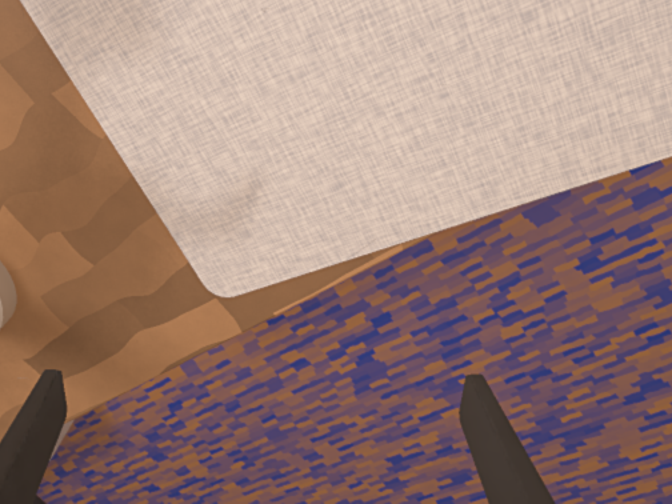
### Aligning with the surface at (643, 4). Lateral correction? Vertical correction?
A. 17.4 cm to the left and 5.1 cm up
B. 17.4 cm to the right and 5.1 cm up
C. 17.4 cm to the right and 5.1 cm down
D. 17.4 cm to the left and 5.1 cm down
B

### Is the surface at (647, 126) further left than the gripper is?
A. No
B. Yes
A

